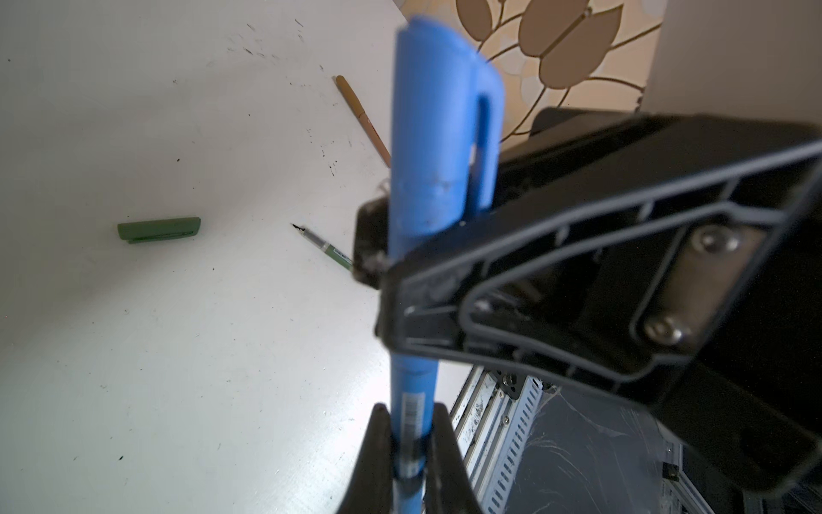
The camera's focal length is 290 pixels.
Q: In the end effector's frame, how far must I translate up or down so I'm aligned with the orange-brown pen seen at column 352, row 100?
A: 0.090 metres up
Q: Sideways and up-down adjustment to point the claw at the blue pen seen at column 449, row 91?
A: 0.006 metres right, 0.089 metres up
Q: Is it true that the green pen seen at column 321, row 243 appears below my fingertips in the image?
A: no
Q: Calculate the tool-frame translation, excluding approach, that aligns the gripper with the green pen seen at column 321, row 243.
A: 0.101 metres left, 0.050 metres down
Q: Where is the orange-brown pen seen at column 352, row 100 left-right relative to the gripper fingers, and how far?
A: 0.077 metres left
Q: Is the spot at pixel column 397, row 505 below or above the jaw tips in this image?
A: below
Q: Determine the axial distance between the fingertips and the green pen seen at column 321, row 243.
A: 0.246 metres
